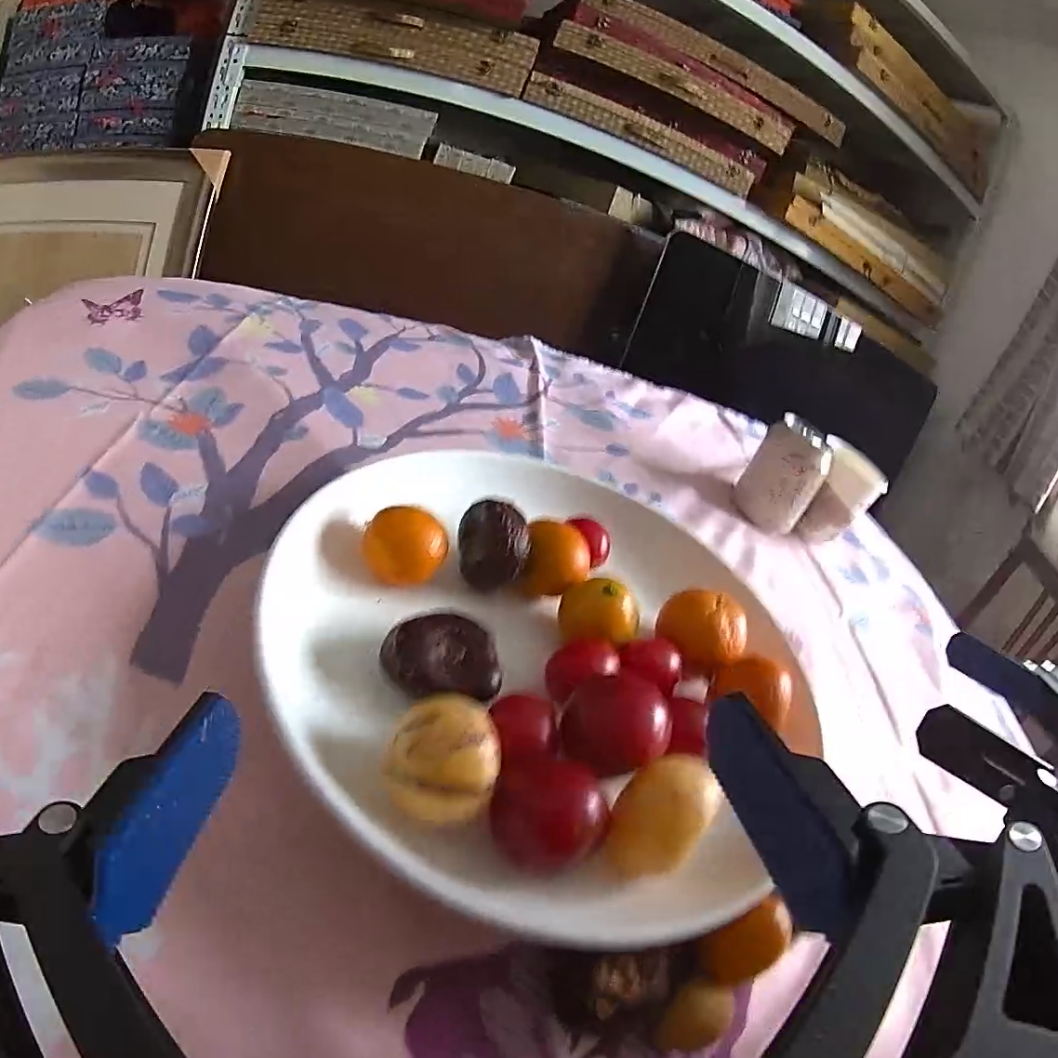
Judging by the image, how wide do you think the orange fruit at (405, 544) is? In mm, please. Tell me briefly.
Best guess: 38 mm.
Please compute the straight-line distance between the pale striped fruit at (443, 758) and the orange fruit at (405, 544). In mm, please. Answer in a sentence.
The distance is about 105 mm.
Give the depth of the yellow fruit at (666, 816) relative to the camera. In mm, please. Tell me briefly.
About 158 mm from the camera.
Quick one: depth of the orange fruit at (405, 544)? In mm, please. Tell me briefly.
Maybe 239 mm.
depth of the pale striped fruit at (443, 758)
In mm, please. Tell me briefly.
155 mm or so.
